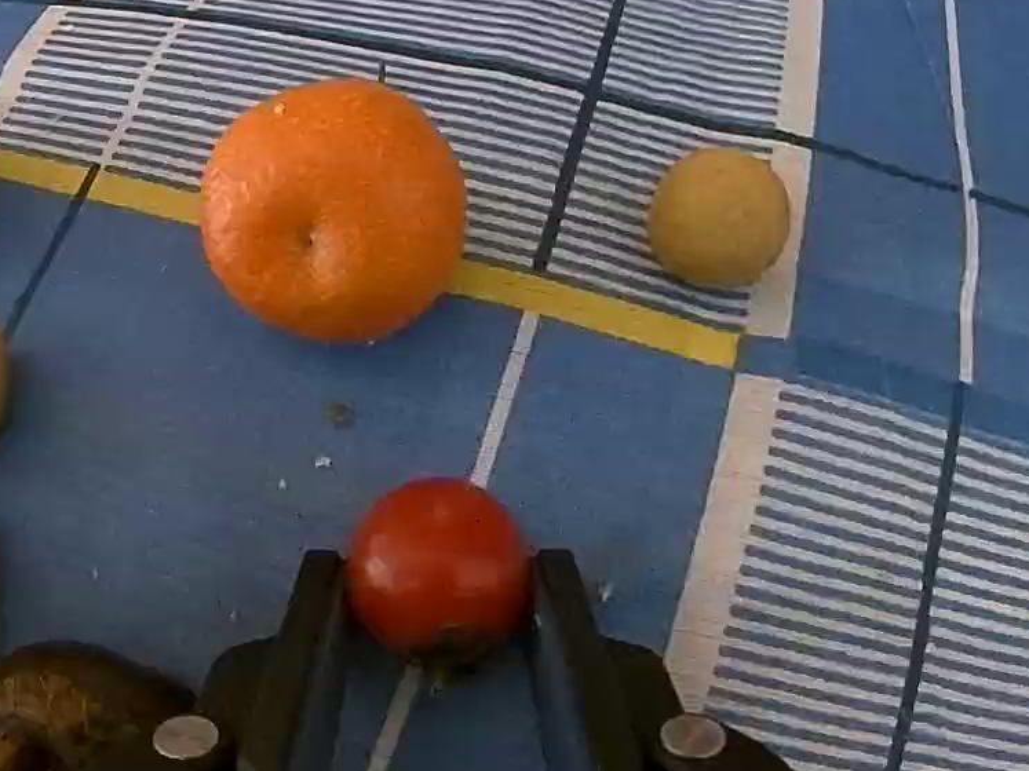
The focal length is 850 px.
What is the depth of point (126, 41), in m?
0.18
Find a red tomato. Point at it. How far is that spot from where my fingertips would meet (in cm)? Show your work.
Where the fingertips would meet: at (442, 583), depth ≈ 12.9 cm
Red tomato: at (438, 584), depth ≈ 10.6 cm
Forward = object depth - fingertip depth = 10.6 - 12.9 = -2.3 cm
Right of the fingertips ≈ -0.1 cm
Down from the fingertips ≈ -0.6 cm
Distance = √(forward² + right² + down²) = √((-2.3)² + (-0.1)² + (-0.6)²) = 2.4 cm
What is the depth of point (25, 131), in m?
0.17
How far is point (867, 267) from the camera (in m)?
0.14
